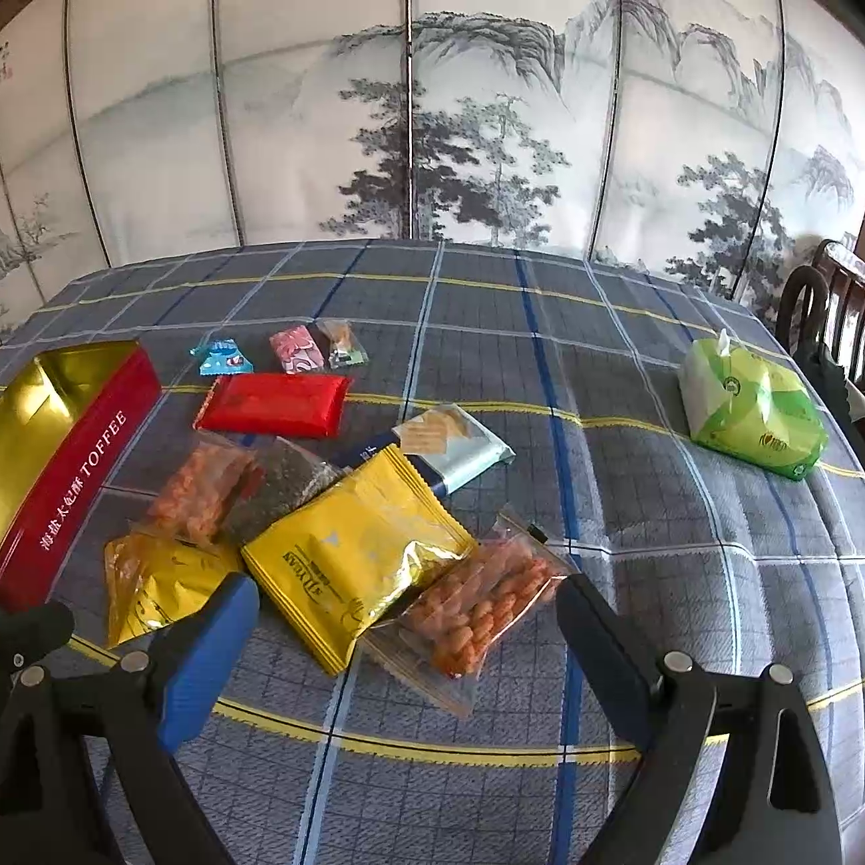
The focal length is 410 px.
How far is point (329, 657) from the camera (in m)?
0.169
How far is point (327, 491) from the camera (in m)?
0.194
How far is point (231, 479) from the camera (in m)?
0.213
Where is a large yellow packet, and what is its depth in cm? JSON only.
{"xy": [373, 535], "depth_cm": 18.6}
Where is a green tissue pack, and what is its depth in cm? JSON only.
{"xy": [750, 410], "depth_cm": 22.3}
